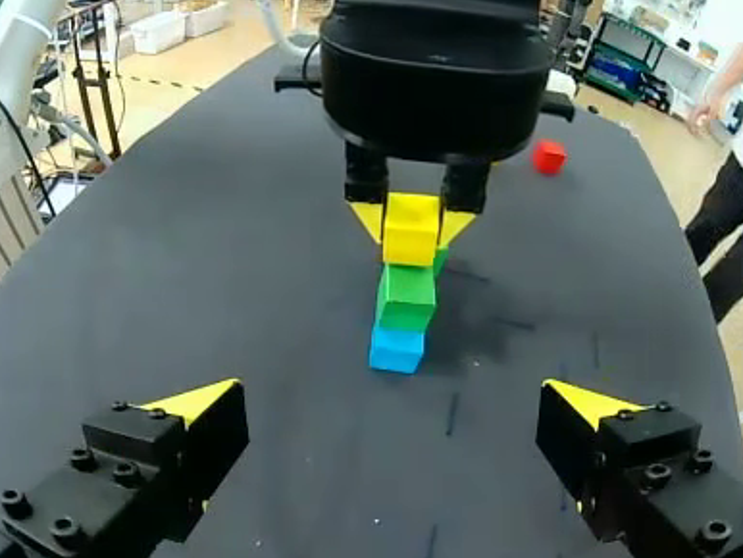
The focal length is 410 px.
### Relative to the photo, should the red cube located at column 545, row 156 be pushed down or up so it arrives at the green cube located at column 409, row 287?
Down

### If the robot picked up the blue cube located at column 397, row 353, which horizontal direction would it need to carry it to reach the red cube located at column 545, row 156?
Right

### Taking the green cube located at column 409, row 287 as the reference point, is the red cube located at column 545, row 156 to the right or to the left in the picture?
Right

### The red cube located at column 545, row 156 is where the yellow cube located at column 414, row 214 has to end up. Which way does it move, left or right?
Right

### Given the blue cube located at column 397, row 353, is the red cube located at column 545, row 156 down or up from it in the picture?
Up

### If the robot picked up the red cube located at column 545, row 156 and carried it to the green cube located at column 409, row 287, would that object end up farther from the camera or closer to it than where it started?
Closer

### Is the measured width of the yellow cube located at column 414, row 214 below 4.7 cm?
Yes

